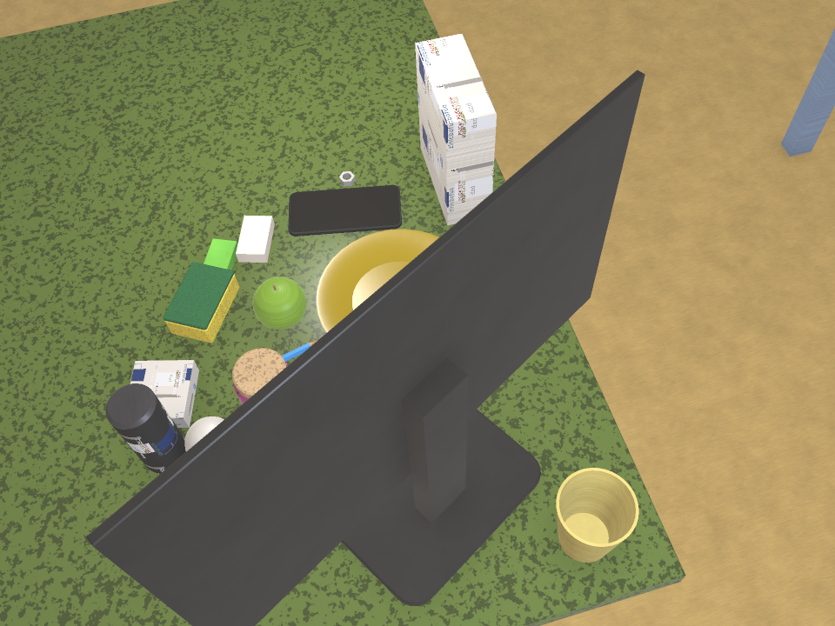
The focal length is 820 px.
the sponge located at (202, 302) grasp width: 0.068 m
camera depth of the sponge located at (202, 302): 1.043 m
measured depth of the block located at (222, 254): 1.109 m
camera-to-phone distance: 1.153 m
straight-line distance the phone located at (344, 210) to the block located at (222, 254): 0.179 m
